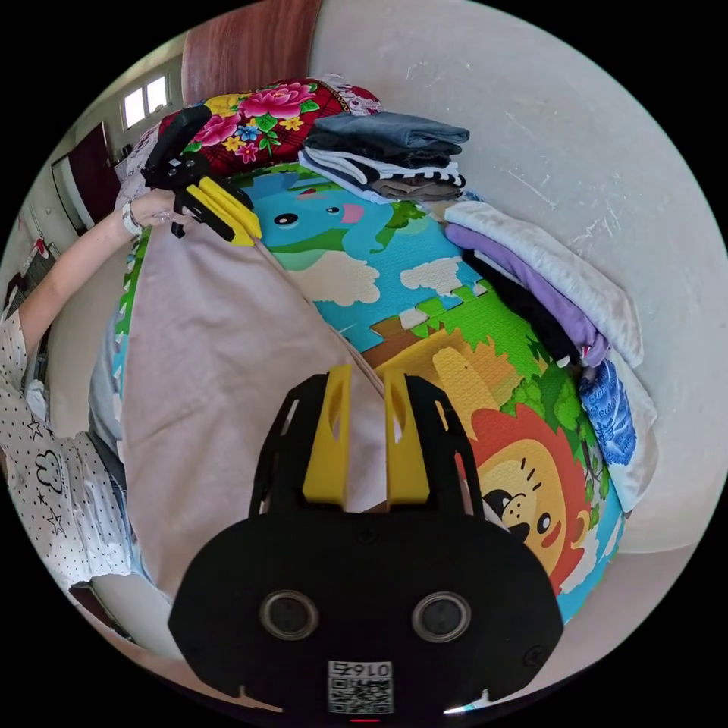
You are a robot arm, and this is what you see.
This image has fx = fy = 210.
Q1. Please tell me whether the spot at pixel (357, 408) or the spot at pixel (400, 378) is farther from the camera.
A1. spot at pixel (357, 408)

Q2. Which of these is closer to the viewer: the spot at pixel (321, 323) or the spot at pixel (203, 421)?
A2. spot at pixel (203, 421)

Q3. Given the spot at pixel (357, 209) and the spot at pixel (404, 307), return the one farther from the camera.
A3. spot at pixel (357, 209)

